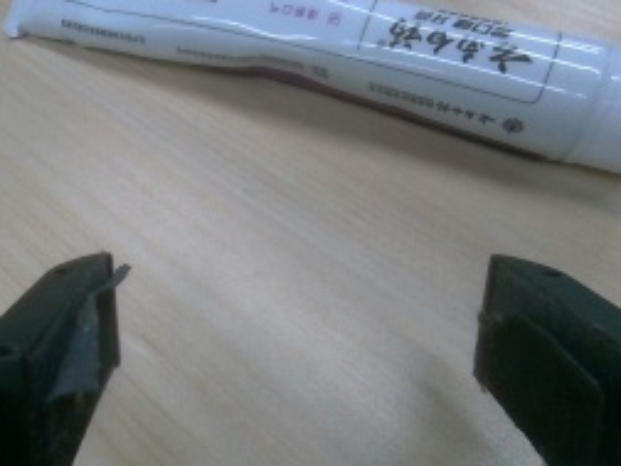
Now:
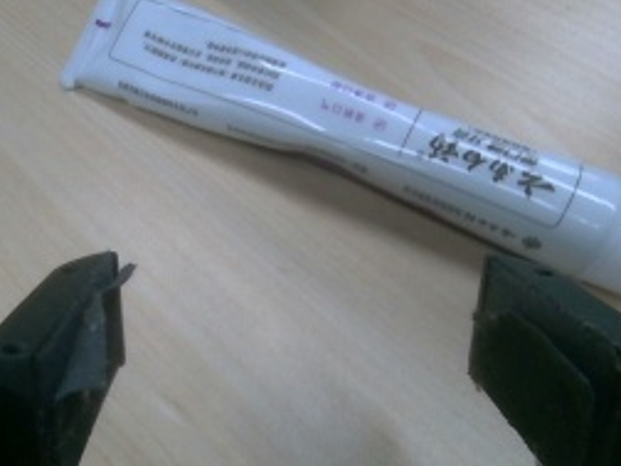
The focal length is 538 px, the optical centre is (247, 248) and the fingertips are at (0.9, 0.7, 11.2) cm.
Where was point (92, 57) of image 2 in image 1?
[33, 1]
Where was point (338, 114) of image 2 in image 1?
[289, 15]
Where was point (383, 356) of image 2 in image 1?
[363, 267]
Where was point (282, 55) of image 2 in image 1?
out of view
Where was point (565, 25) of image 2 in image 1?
out of view
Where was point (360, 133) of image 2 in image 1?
[314, 31]
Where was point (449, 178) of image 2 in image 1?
[415, 67]
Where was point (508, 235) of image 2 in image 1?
[487, 120]
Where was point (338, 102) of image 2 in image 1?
[288, 2]
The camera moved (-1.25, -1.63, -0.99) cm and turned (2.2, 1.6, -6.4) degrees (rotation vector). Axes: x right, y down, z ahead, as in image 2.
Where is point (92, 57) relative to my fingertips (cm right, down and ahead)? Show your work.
In image 1: (33, 1)
Lens distortion: small
Without the rotation = (33, 1) rotated by (-2.2, -1.6, 6.4) degrees = (47, 0)
Parallax in y = 0 - 57 = -57 px
Pixels from centre = 0 - 248 = -248 px
Depth = (focal length × move down - pixels from centre × move ahead) / parallax = (538 × (-1.63) - (-248) × (-0.99)) / (-57) = (-876.94 - 245.52) / (-57) = -1122.46 / (-57) = 19.7 cm
Right of the camera = (x - centre x) × depth / focal length = (92 - 247) × 19.7 / 538 = -5.7 cm
Down from the camera = (y - centre y) × depth / focal length = (57 - 248) × 19.7 / 538 = -7.0 cm
Offset = (right, down, depth) - fingertips = (-5.7, -7.0, 19.7) - (0.9, 0.7, 11.2) = (-6.6, -7.7, 8.5) cm
Between the fingers? no
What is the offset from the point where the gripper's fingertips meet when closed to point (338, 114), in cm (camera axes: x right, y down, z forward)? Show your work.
In image 1: (289, 15)
Lens distortion: small
Without the rotation = (289, 15) rotated by (-2.2, -1.6, 6.4) degrees = (298, 45)
Parallax in y = 45 - 114 = -69 px
Pixels from centre = 45 - 248 = -203 px
Depth = (focal length × move down - pixels from centre × move ahead) / parallax = (538 × (-1.63) - (-203) × (-0.99)) / (-69) = (-876.94 - 200.97) / (-69) = -1077.91 / (-69) = 15.6 cm
Right of the camera = (x - centre x) × depth / focal length = (338 - 247) × 15.6 / 538 = 2.6 cm
Down from the camera = (y - centre y) × depth / focal length = (114 - 248) × 15.6 / 538 = -3.9 cm
Offset = (right, down, depth) - fingertips = (2.6, -3.9, 15.6) - (0.9, 0.7, 11.2) = (1.7, -4.6, 4.4) cm
Between the fingers? no
